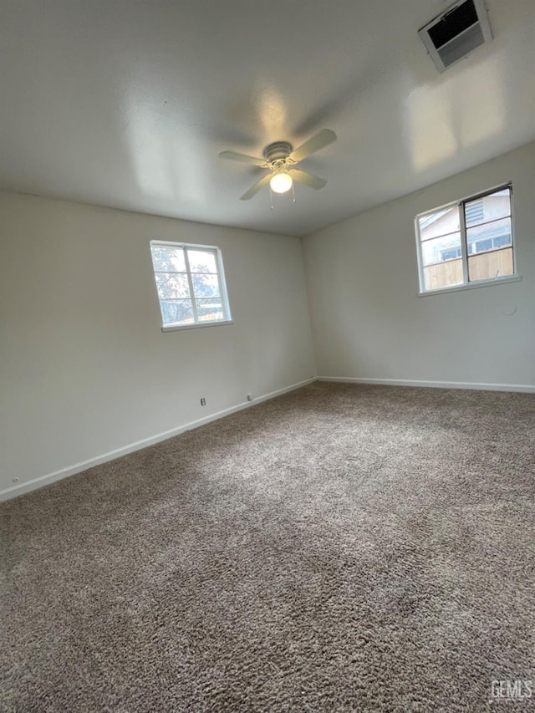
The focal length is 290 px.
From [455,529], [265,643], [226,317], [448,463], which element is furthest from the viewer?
[226,317]

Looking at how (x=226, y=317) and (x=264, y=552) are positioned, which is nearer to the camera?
(x=264, y=552)

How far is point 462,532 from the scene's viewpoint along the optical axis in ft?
5.00

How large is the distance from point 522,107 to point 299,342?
12.2 ft

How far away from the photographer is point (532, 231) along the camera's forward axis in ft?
10.2

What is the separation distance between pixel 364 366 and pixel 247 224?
291 cm

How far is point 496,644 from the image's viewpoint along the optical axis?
39.8 inches

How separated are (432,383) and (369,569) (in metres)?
3.37

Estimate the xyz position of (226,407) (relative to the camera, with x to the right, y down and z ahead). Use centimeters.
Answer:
(-59, 73, 413)

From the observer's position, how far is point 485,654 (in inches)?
38.9

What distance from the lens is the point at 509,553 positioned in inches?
53.9

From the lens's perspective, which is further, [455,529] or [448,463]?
[448,463]

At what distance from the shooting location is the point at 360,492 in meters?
1.98

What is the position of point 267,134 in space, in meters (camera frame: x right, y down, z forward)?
(0.00, -1.71, 2.23)

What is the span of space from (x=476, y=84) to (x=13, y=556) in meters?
4.38

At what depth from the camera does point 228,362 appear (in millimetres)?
4172

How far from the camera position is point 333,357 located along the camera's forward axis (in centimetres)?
530

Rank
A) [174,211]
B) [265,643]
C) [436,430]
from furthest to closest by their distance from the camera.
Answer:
1. [174,211]
2. [436,430]
3. [265,643]

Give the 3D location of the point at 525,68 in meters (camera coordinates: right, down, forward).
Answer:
(1.71, -1.91, 1.92)

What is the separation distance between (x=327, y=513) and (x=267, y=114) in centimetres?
273

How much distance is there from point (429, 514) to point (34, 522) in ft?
8.95

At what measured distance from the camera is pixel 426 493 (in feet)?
6.15

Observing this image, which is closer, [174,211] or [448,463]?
[448,463]
